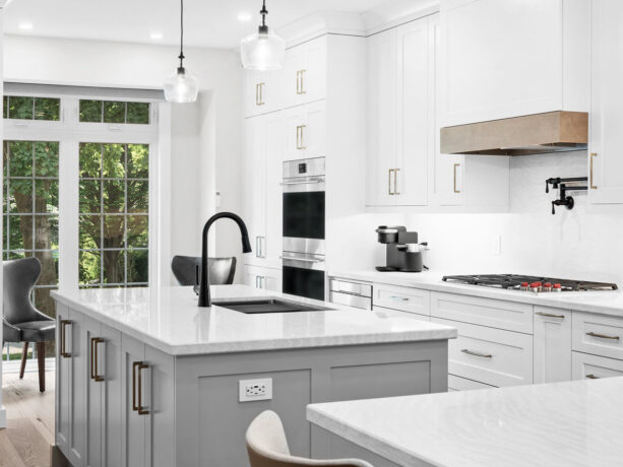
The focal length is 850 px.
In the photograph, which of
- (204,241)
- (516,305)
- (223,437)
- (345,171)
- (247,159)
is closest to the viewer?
(223,437)

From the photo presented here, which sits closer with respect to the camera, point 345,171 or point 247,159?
point 345,171

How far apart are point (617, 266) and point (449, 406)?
2937mm

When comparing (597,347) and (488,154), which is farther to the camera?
(488,154)

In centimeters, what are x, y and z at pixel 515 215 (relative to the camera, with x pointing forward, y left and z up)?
(503, -120, 11)

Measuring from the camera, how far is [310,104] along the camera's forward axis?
601 cm

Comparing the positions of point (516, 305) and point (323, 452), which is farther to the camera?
point (516, 305)

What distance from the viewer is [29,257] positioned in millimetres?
6717

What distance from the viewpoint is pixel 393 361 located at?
280cm

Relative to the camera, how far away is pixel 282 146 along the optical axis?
639 centimetres

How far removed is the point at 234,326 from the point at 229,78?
4.44 m

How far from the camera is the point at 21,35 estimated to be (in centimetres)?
636

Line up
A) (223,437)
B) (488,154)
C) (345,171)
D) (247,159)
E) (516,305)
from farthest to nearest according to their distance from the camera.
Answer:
(247,159), (345,171), (488,154), (516,305), (223,437)

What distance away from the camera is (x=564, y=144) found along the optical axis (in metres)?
4.20

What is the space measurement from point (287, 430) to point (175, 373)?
412mm

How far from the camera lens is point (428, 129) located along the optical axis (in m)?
5.25

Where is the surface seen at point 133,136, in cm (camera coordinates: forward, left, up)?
(719, 151, 82)

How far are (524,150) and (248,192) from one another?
9.09 feet

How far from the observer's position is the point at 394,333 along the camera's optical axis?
9.00ft

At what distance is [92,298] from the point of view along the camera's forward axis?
3680 millimetres

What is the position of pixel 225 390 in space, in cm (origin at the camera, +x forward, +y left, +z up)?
(259, 26, -48)

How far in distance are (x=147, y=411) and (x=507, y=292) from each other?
2.06 m

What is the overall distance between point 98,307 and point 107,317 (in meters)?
0.27
